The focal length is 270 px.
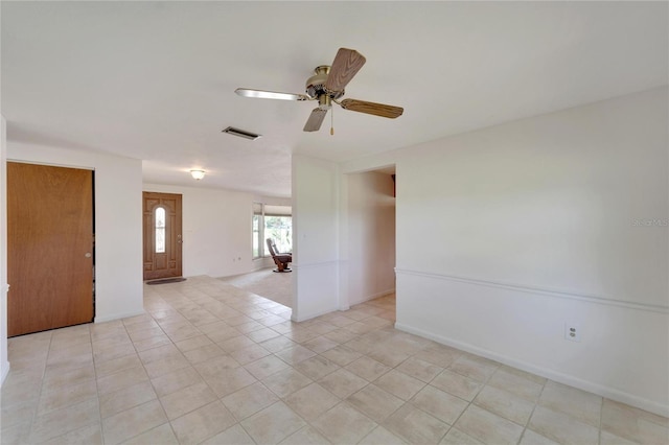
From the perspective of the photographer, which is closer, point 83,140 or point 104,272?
point 83,140

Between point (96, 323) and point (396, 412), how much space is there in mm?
4107

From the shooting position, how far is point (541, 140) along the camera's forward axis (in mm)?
2459

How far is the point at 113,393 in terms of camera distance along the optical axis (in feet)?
7.23

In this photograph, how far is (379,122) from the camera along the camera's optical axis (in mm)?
2629

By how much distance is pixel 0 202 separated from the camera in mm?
2395

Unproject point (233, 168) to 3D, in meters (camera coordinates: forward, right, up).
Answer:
(4.72, -1.74, 0.93)

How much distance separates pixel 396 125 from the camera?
2.72 metres

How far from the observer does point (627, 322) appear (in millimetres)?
2098

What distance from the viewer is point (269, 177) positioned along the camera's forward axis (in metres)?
5.52

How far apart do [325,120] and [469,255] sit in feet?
6.73

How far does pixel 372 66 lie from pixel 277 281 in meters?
5.86

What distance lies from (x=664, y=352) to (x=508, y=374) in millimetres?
1047

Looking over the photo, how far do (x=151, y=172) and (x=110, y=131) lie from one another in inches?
100

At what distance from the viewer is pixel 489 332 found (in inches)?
110

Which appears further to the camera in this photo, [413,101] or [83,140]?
[83,140]

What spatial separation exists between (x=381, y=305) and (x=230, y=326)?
2.36 meters

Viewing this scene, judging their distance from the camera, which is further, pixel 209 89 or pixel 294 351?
pixel 294 351

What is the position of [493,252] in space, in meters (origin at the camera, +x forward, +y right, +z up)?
(2.76, 1.61, -0.30)

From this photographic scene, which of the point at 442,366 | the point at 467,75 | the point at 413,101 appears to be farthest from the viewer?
the point at 442,366

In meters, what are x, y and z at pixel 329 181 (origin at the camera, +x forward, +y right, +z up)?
(4.26, -0.07, 0.64)

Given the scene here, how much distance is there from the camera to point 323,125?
8.93 ft

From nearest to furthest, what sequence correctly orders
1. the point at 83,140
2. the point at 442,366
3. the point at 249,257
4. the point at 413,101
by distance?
the point at 413,101, the point at 442,366, the point at 83,140, the point at 249,257
